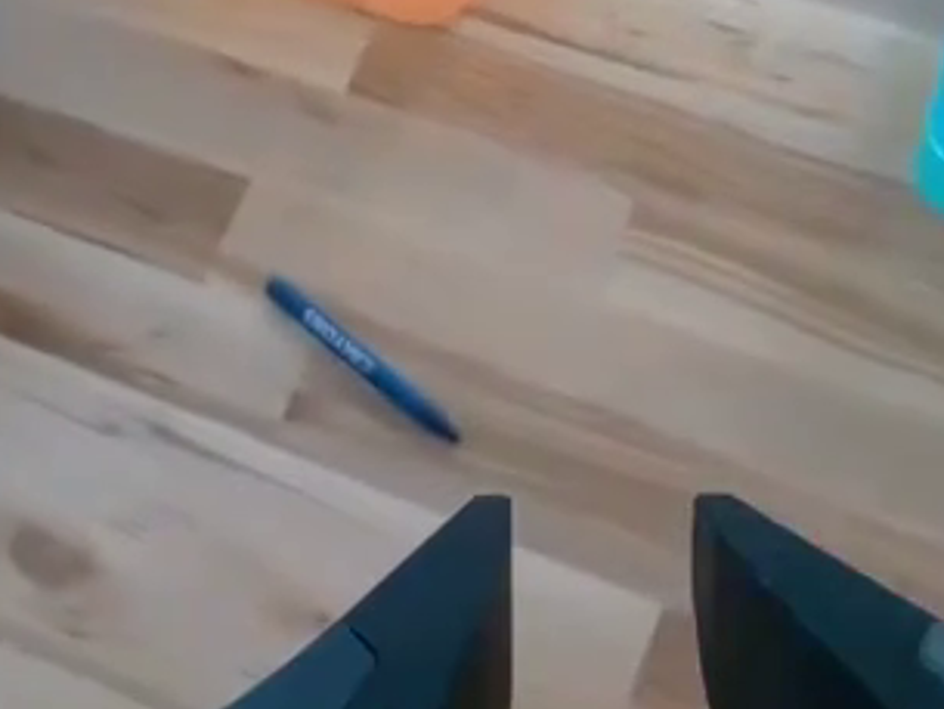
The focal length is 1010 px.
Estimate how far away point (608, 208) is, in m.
0.357
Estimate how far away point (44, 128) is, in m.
0.391
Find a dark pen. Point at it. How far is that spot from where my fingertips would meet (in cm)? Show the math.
Where the fingertips would meet: at (617, 537), depth ≈ 10.9 cm
Dark pen: at (360, 363), depth ≈ 35.0 cm
Ahead = object depth - fingertip depth = 35.0 - 10.9 = 24.1 cm
Right of the fingertips ≈ -6.6 cm
Down from the fingertips ≈ -1.9 cm
Distance = √(ahead² + right² + down²) = √(24.1² + (-6.6)² + (-1.9)²) = 25.1 cm
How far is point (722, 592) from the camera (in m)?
0.094
